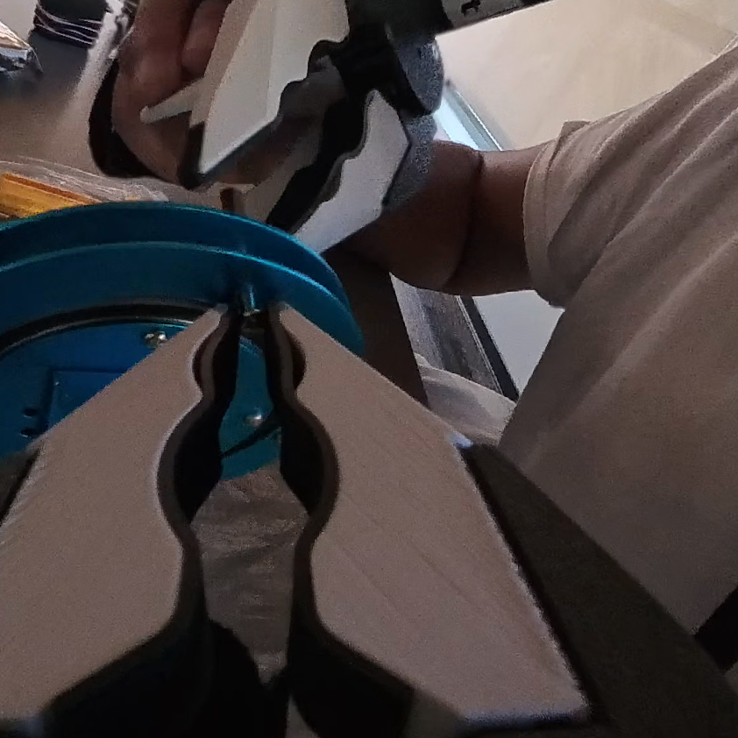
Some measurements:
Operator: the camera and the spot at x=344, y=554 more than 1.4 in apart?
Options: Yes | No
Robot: Yes
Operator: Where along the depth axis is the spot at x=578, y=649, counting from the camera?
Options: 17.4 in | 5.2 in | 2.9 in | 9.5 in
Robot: 2.9 in
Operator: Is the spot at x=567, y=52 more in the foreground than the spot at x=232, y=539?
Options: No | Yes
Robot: No
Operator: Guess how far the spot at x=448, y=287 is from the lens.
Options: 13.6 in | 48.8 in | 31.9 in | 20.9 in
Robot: 20.9 in
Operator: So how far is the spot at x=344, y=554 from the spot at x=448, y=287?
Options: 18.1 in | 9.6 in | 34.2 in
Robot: 18.1 in
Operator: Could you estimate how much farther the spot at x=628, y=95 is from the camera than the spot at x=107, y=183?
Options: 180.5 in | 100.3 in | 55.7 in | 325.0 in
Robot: 100.3 in
